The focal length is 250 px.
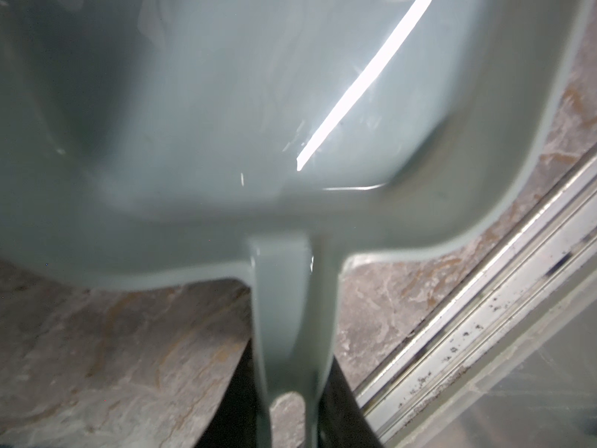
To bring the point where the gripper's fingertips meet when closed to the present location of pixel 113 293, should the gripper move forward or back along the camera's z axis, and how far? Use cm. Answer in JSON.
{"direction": "back", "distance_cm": 1.8}

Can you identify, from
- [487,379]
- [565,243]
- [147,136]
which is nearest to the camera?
[147,136]

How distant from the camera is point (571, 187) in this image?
4.29 inches

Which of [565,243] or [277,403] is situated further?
[565,243]

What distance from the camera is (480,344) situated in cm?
14.9

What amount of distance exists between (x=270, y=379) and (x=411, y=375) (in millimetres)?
106

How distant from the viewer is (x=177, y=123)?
0.196 ft

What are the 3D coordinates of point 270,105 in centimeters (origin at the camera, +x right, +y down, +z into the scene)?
(-0.7, -2.9, 6.3)

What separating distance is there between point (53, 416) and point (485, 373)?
21.7 centimetres

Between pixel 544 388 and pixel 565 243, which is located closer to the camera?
pixel 565 243

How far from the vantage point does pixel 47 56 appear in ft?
0.160

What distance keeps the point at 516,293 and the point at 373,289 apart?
3.36 inches

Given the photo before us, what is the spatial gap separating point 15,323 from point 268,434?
8.3 centimetres

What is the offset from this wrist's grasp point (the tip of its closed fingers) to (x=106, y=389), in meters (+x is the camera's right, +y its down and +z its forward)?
(-0.070, 0.013, 0.001)

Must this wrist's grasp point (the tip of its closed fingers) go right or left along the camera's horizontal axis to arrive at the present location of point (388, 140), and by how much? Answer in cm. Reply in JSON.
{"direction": "right", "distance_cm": 3.0}

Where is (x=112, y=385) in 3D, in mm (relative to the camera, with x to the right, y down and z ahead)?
(-72, 58, 97)

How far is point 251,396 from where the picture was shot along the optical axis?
2.41 inches

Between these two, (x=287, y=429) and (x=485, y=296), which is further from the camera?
(x=485, y=296)

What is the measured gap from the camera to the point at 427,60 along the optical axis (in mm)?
65

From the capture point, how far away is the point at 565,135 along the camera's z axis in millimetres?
95

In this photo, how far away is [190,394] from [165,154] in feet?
0.324

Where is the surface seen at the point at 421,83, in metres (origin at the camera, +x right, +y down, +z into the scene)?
(0.033, -0.036, 0.068)

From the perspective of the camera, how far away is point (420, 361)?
14.4 centimetres

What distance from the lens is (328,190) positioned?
7.5 centimetres

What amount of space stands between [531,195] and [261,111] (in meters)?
0.114

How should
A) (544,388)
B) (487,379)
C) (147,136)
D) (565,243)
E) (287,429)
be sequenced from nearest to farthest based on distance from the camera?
(147,136) → (287,429) → (565,243) → (487,379) → (544,388)

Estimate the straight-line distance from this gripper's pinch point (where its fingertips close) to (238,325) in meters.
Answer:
0.022
